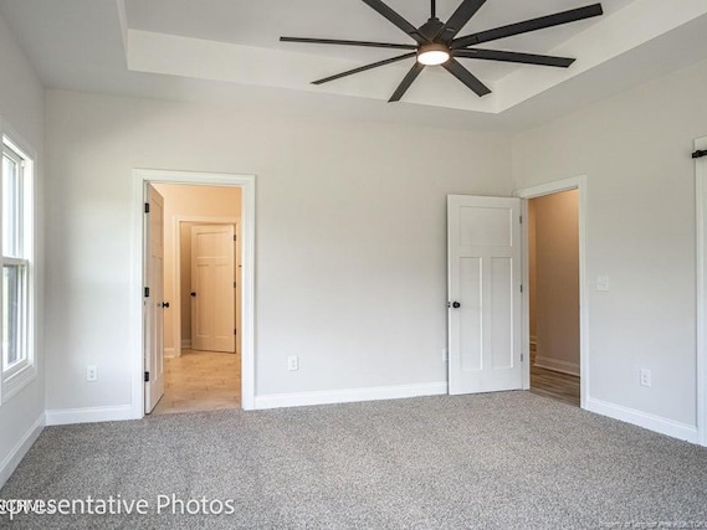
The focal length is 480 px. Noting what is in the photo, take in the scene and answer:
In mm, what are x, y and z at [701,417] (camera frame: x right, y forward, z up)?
(2258, 3181, -993)

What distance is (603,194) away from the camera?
3.89 m

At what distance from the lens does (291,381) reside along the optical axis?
4.08 meters

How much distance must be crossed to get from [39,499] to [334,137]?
3.31m

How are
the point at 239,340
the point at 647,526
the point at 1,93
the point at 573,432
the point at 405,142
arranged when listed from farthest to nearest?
the point at 239,340 > the point at 405,142 > the point at 573,432 > the point at 1,93 > the point at 647,526

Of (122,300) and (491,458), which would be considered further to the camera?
(122,300)

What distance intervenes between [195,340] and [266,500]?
519 cm

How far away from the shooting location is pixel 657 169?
11.4 feet

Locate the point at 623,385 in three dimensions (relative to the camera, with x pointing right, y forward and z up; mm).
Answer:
(2058, 3727, -921)

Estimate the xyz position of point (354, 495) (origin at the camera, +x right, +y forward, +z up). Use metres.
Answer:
(0.00, 2.43, -1.16)

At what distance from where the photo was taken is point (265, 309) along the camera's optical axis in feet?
13.2

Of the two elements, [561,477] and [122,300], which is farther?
[122,300]

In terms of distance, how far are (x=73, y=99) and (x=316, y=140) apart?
190cm

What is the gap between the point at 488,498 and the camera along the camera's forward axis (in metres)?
2.41

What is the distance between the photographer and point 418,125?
4526 millimetres

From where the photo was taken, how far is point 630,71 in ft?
11.0

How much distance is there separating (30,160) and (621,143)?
13.9 feet

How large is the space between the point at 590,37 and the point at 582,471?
277cm

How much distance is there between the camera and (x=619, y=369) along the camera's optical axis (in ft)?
12.3

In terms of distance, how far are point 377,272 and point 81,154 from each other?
2.56m

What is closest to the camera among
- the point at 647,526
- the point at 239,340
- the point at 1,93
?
the point at 647,526

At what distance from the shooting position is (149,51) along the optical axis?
3255 mm
